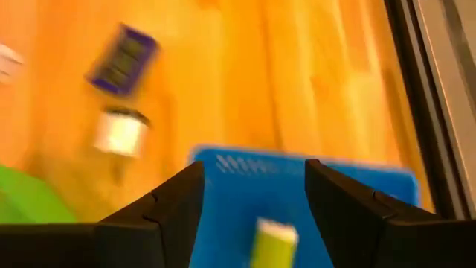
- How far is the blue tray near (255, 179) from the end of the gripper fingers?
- about 3.9 inches
